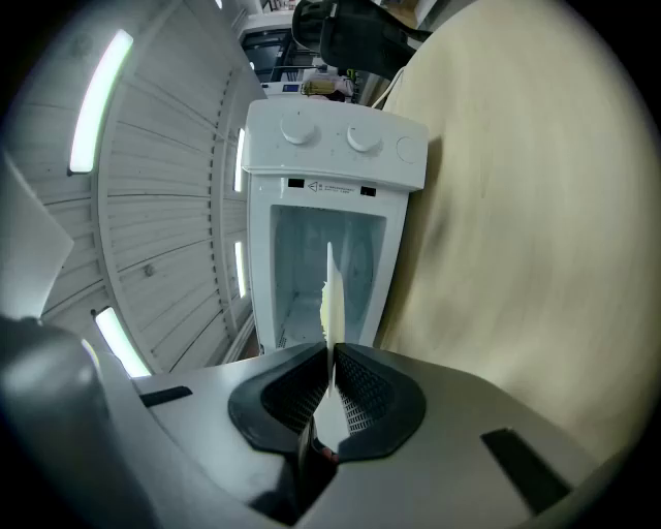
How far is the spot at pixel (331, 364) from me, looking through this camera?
It's roughly 10.0 centimetres from the lens.

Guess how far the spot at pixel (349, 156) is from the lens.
Approximately 17.3 centimetres.

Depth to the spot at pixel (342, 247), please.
About 52.2 centimetres.

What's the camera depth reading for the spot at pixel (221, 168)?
The camera is 211.5 centimetres from the spot at pixel (221, 168).

